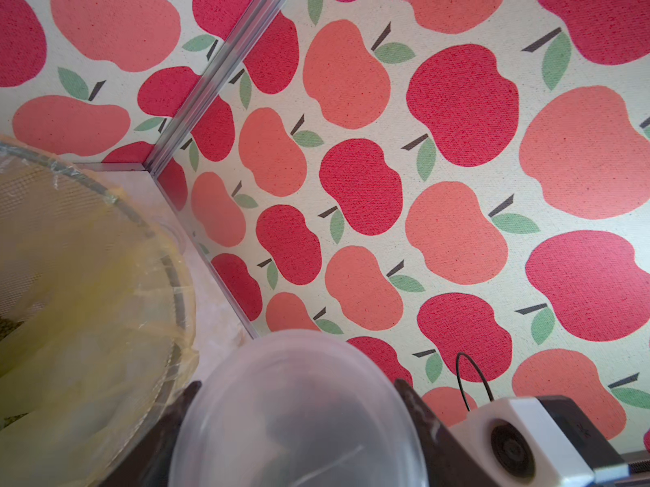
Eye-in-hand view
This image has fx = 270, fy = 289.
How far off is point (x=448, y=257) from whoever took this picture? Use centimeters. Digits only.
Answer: 53.6
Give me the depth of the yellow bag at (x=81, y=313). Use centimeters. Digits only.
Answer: 22.4
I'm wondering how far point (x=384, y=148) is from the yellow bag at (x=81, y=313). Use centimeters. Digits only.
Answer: 49.8
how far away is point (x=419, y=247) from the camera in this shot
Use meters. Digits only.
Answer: 0.546
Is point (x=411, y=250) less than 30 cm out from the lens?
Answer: No.
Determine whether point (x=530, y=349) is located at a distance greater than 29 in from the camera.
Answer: No.
